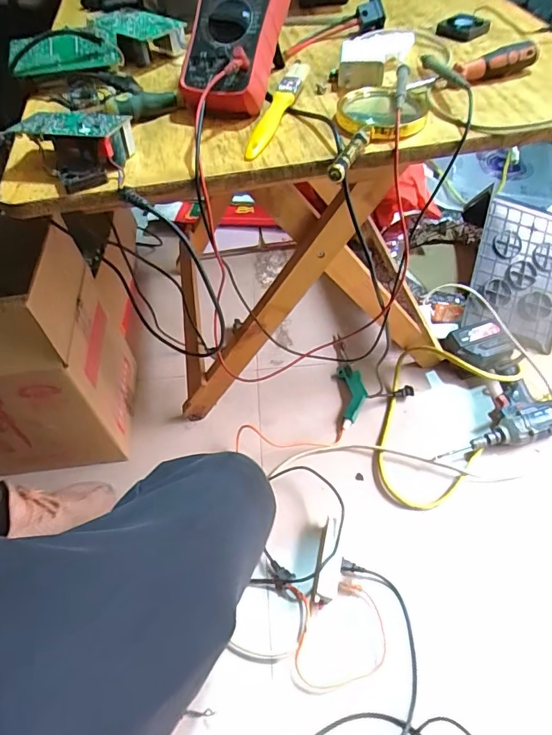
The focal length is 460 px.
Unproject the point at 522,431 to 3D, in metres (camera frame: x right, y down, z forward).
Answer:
(0.420, 0.108, 0.790)

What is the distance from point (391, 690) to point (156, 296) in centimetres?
96.1

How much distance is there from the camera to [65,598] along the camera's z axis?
1.103 ft

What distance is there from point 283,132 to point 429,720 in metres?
0.73

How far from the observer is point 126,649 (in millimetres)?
324

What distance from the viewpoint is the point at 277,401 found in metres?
0.92

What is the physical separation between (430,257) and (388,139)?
76.1 cm

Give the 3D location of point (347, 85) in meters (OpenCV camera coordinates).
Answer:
(0.078, -0.311, 0.510)

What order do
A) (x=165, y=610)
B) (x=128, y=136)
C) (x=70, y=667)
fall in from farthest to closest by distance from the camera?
(x=128, y=136)
(x=165, y=610)
(x=70, y=667)

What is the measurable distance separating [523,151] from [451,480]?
1.01 metres

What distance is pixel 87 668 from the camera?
31.0 cm

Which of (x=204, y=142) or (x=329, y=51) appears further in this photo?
(x=329, y=51)

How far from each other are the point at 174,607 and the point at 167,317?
960 mm

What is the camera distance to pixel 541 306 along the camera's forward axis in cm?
94.5

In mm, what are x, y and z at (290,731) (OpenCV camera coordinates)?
(19, 479, 609)

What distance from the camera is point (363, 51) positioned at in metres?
0.55

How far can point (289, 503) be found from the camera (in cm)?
79.7

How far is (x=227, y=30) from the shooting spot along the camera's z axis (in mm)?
455

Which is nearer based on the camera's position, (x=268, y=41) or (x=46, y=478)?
(x=268, y=41)

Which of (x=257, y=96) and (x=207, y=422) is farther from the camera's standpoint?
(x=207, y=422)

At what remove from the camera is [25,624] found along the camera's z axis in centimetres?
31.6

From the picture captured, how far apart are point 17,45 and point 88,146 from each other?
22.3 cm

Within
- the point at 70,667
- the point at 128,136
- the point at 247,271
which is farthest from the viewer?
the point at 247,271
